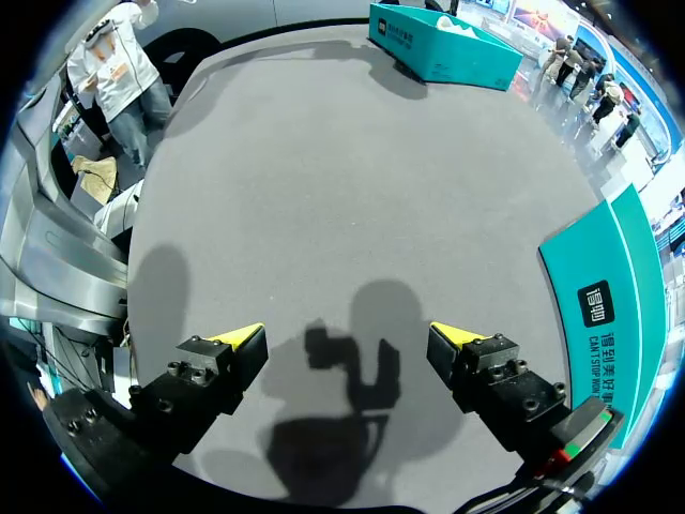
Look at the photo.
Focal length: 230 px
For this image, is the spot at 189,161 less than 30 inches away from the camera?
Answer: yes
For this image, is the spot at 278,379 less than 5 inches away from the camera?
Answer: no
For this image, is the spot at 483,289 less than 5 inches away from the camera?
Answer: no
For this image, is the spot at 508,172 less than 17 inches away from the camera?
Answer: yes
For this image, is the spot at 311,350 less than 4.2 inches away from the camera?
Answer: no
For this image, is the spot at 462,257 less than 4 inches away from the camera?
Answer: no
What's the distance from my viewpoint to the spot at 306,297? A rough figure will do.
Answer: 9 inches
